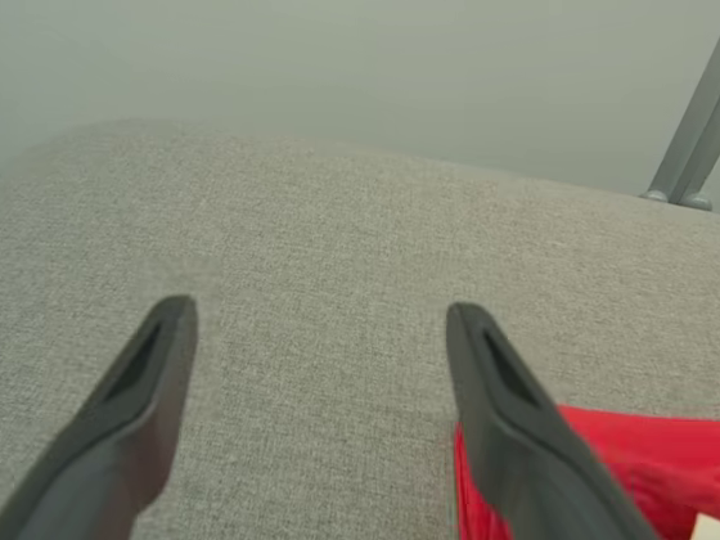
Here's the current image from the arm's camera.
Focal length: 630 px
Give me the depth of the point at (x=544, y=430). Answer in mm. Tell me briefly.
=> Maybe 80 millimetres.
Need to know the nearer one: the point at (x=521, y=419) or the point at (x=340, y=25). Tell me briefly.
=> The closer one is the point at (x=521, y=419).
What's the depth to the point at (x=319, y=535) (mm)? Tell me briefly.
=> The camera is 214 millimetres from the point at (x=319, y=535).
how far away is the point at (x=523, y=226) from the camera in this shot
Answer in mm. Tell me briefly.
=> It's about 405 millimetres away.
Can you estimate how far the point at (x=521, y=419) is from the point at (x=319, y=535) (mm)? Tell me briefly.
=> ~155 millimetres
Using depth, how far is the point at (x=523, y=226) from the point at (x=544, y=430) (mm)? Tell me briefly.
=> ~337 millimetres
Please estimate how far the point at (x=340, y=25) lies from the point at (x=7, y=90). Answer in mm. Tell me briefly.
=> It's about 443 millimetres.
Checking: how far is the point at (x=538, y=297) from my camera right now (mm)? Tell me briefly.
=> It's about 339 millimetres away.
